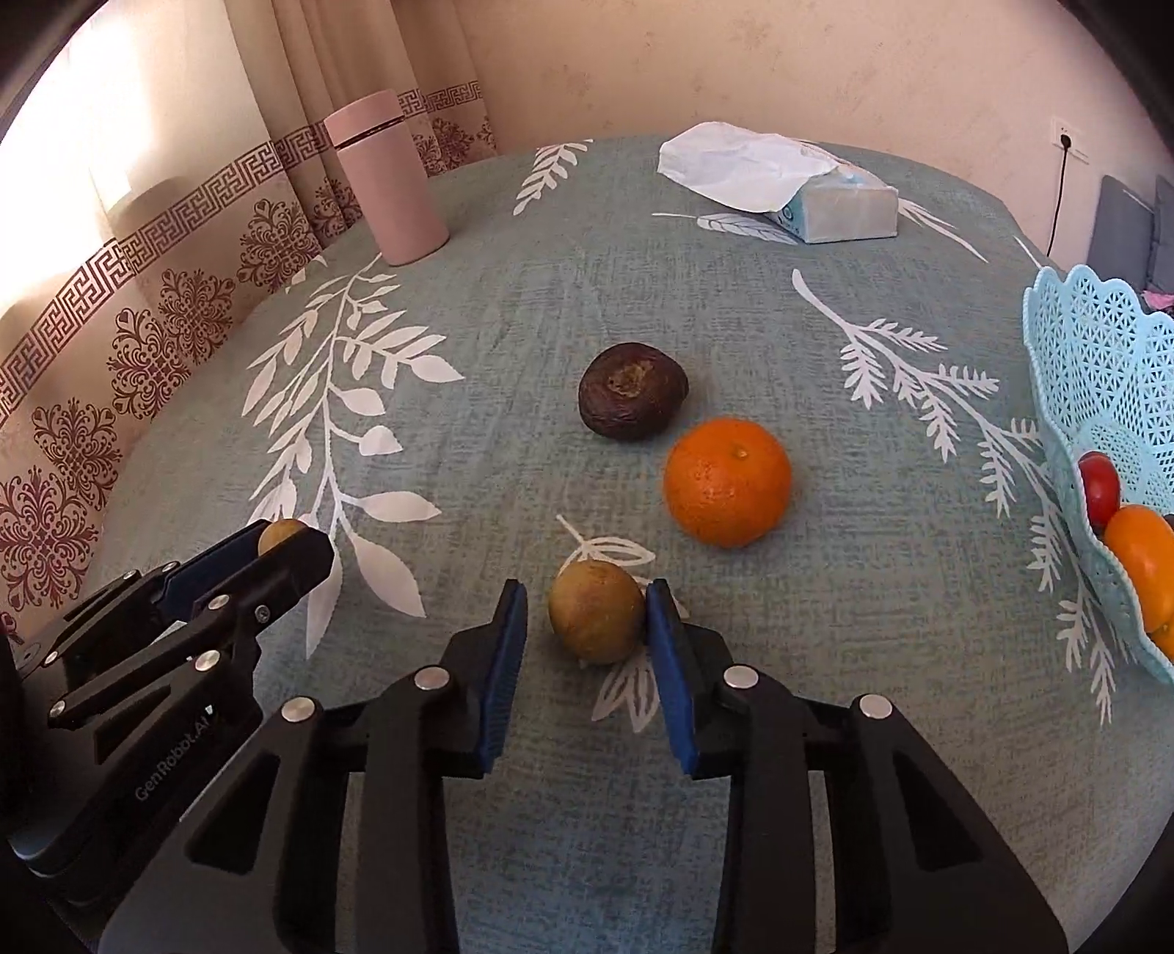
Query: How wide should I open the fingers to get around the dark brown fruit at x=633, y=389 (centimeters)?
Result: Around 3.8 centimeters across.
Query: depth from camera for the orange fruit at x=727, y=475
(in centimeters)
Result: Roughly 12.0 centimeters.
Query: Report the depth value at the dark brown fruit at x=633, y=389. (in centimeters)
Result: It's 16.1 centimeters away.
